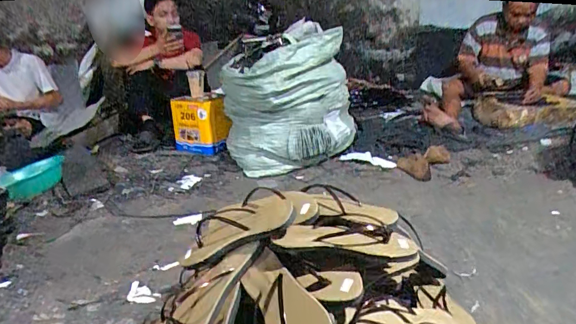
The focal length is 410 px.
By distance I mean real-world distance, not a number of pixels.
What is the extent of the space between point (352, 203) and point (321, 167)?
88.9 cm

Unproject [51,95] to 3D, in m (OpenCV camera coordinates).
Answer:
(-1.336, -0.373, 2.295)

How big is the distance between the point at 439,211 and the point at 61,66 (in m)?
2.21

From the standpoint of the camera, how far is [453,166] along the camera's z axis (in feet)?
5.63

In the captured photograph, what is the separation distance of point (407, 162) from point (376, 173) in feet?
0.42

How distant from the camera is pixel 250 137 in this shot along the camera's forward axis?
5.338 ft

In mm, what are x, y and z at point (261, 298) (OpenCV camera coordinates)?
(-42, 218, 650)

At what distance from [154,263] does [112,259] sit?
14.9 centimetres

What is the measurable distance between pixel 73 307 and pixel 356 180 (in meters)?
1.04

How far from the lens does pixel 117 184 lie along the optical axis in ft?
5.15

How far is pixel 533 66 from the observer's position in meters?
2.15

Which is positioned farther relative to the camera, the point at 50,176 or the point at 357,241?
the point at 50,176

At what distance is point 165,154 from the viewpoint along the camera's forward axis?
194.8 cm

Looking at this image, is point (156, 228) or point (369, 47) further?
point (369, 47)

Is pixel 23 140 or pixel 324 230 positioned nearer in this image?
pixel 324 230

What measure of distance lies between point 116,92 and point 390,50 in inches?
67.15

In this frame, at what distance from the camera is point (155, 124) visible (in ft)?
6.64

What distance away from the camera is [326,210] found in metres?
0.74

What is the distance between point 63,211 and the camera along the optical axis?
4.699 feet

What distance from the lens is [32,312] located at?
36.48 inches

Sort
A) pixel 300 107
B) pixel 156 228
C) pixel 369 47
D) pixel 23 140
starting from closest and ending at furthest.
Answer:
1. pixel 156 228
2. pixel 300 107
3. pixel 23 140
4. pixel 369 47

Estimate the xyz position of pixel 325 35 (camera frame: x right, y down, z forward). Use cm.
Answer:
(14.0, -46.7, 150.2)

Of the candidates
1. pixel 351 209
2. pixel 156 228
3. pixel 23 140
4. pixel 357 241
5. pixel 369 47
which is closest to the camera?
pixel 357 241
